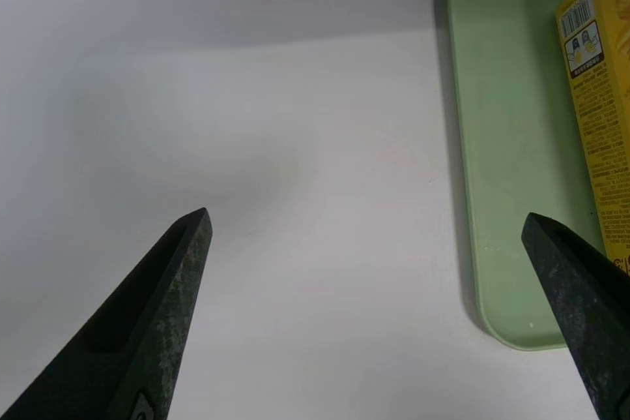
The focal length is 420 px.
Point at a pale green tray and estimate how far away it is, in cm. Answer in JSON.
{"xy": [526, 177], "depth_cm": 28.8}
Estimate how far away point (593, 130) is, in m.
0.27
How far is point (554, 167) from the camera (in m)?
0.29
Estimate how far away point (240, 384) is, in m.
0.29
